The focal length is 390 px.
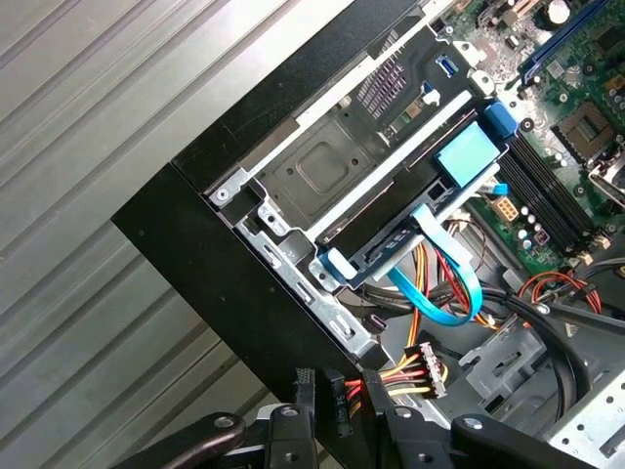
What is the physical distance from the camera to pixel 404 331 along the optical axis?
1.136ft

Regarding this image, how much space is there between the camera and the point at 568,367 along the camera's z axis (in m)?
0.24

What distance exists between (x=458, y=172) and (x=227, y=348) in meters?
0.25

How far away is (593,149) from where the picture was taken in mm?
331

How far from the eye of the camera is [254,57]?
333 millimetres

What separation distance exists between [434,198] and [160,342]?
0.869 ft

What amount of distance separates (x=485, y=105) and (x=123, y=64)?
0.29 m

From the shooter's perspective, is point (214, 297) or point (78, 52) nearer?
point (214, 297)

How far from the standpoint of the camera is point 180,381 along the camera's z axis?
1.105 feet

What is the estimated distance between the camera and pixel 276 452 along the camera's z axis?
87mm

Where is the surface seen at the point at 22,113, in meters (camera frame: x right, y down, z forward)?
(-0.244, -0.106, 0.321)

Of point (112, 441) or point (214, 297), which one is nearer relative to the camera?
point (214, 297)

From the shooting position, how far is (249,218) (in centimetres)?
17.8

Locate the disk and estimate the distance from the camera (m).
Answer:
[410, 229], 0.186 m

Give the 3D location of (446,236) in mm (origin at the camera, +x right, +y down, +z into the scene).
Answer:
(62, -1, 178)

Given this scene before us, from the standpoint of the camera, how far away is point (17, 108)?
0.32m

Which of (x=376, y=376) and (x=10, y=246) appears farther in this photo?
(x=10, y=246)

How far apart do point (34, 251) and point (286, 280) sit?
274mm
